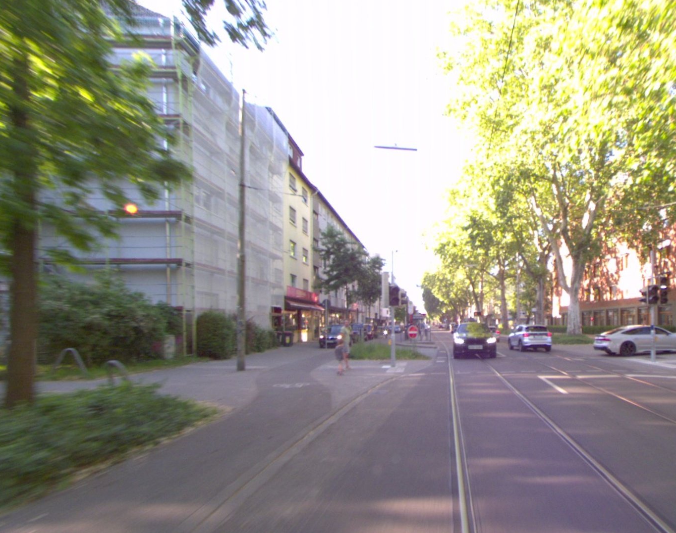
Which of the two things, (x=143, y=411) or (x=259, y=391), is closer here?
(x=143, y=411)

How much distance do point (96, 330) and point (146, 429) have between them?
9570 mm

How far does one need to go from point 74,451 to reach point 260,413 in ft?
11.5

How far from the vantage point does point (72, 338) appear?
15664 mm

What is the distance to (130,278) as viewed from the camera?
73.8 feet

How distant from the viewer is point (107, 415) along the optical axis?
752cm

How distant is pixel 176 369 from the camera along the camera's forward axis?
18.2m

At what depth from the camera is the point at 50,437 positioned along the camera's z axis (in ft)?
21.2

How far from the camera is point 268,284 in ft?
101

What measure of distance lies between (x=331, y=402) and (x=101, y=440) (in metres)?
4.55

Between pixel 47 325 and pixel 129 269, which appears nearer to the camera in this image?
pixel 47 325

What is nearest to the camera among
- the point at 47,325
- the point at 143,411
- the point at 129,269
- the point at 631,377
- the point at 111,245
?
the point at 143,411

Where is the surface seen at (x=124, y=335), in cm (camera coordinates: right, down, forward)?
(-685, 245, 1732)

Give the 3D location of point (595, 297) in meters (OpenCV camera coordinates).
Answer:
(32.99, 3.55, 52.15)

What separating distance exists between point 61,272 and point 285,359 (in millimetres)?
15618

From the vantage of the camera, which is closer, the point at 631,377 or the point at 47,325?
the point at 631,377

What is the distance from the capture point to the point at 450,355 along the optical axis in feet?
77.2

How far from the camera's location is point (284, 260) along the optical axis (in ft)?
111

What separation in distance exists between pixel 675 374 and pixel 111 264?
72.4 ft

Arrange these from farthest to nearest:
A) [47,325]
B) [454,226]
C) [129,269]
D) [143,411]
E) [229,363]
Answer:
[454,226] > [129,269] > [229,363] > [47,325] > [143,411]

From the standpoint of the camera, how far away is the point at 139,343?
59.7 feet

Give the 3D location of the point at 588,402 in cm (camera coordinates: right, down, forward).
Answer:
(499, 269, 792)

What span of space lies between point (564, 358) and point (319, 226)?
112ft
